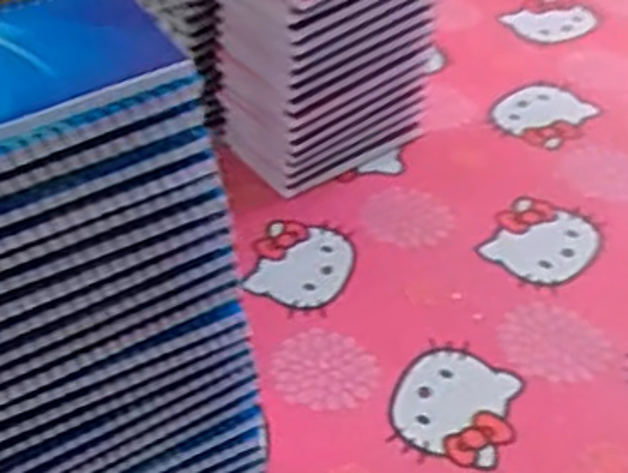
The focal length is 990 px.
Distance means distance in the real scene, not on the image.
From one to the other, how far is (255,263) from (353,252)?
0.226ft

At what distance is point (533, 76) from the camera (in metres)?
0.850

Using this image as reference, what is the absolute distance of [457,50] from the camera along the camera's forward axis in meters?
0.871

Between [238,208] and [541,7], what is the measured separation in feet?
1.256

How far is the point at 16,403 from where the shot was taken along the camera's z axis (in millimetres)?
411

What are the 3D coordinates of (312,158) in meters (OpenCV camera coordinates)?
(-0.001, -0.057, 0.728)

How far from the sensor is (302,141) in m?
0.712

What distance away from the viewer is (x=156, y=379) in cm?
44.4

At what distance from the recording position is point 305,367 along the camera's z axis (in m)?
0.610

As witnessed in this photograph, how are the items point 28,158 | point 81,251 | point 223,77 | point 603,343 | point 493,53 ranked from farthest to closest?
point 493,53
point 223,77
point 603,343
point 81,251
point 28,158

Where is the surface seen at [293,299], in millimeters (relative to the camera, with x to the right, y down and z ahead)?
(-14, 42, 658)

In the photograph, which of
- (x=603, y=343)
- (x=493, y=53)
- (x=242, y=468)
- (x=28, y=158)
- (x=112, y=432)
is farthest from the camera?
(x=493, y=53)

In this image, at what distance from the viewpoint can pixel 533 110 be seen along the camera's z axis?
2.657 ft

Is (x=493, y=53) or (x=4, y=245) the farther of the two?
(x=493, y=53)

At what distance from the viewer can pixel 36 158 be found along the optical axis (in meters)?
0.340

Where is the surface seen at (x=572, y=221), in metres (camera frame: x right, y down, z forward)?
(0.181, -0.010, 0.706)

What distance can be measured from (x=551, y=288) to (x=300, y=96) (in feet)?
0.698

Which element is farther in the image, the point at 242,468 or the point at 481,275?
the point at 481,275

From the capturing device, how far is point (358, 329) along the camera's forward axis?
2.094 feet

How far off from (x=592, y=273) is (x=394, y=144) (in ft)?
0.614

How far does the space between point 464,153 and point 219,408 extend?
0.357 meters

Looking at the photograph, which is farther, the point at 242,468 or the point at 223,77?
the point at 223,77

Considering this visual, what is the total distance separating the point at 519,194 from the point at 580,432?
213 mm
